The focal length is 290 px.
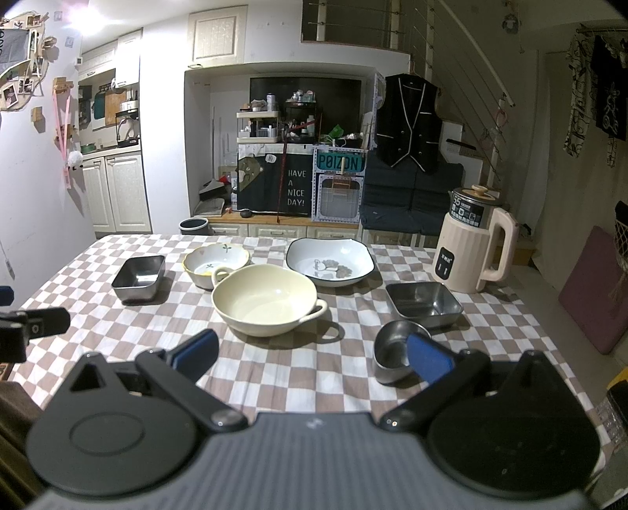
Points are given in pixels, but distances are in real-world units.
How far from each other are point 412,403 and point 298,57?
2202 millimetres

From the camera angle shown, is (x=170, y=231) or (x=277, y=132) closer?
(x=277, y=132)

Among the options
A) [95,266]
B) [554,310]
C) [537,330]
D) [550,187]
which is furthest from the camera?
[550,187]

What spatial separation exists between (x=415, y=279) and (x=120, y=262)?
73.1 centimetres

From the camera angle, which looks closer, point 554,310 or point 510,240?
point 510,240

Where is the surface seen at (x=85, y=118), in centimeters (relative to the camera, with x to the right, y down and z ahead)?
(-258.8, -167.1, 221.3)

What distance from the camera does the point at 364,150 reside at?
2025mm

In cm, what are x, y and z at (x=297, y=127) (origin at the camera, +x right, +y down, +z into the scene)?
(-13.1, -108.6, 210.0)

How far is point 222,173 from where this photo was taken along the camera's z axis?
2.57m

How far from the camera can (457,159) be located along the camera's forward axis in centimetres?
194.0

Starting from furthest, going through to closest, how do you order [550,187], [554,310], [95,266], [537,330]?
[550,187], [554,310], [95,266], [537,330]

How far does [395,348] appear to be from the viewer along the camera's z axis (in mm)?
438

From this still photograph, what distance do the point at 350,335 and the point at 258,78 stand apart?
2436 millimetres

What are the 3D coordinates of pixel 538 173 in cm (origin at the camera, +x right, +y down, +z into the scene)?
(215.5, -89.4, 208.2)

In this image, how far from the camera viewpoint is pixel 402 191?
205.7 cm

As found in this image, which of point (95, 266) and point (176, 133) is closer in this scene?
point (95, 266)

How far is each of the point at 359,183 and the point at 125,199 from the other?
82.66 inches

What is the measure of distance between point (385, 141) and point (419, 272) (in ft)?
5.15

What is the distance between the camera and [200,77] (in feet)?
6.37

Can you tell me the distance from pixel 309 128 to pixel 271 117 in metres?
0.32

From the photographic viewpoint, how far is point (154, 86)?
174.8 centimetres

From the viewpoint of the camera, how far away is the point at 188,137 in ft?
6.65

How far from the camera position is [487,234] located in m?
0.52
